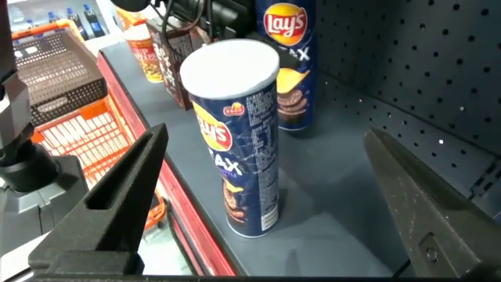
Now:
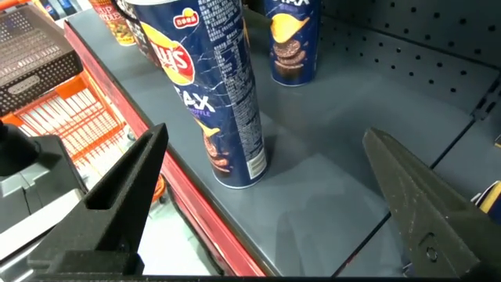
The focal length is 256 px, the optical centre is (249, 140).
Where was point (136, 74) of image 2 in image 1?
[160, 110]
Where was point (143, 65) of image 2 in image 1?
[168, 102]
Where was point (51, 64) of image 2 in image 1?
[80, 88]
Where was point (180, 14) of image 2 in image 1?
[230, 106]
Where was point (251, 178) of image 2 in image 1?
[263, 229]
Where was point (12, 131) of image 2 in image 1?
[39, 151]
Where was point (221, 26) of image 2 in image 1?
[261, 115]
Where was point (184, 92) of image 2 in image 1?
[217, 154]
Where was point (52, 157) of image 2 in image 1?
[69, 179]
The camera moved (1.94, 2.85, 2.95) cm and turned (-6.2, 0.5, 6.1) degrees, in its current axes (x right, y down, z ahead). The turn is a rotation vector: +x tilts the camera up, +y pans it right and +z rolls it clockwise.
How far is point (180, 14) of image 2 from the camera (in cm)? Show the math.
Same point in image 1: (230, 106)
Lens distortion: small
With the camera's turn undone = (230, 106) rotated by (6.2, -0.5, -6.1) degrees = (222, 80)
Disparity in y = 80 - 14 = 66 px
Pixels from centre = 80 - 140 = -60 px
Depth = (focal length * move down - pixels from centre * move ahead) / disparity = (256 * 2.85 - (-60) * 2.95) / 66 = (729.6 - (-177)) / 66 = 906.6 / 66 = 13.7 cm
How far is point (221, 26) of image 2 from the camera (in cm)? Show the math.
Same point in image 1: (261, 115)
Lens distortion: small
With the camera's turn undone = (261, 115) rotated by (6.2, -0.5, -6.1) degrees = (255, 86)
Disparity in y = 86 - 26 = 60 px
Pixels from centre = 86 - 140 = -54 px
Depth = (focal length * move down - pixels from centre * move ahead) / disparity = (256 * 2.85 - (-54) * 2.95) / 60 = (729.6 - (-159.3)) / 60 = 888.9 / 60 = 14.8 cm
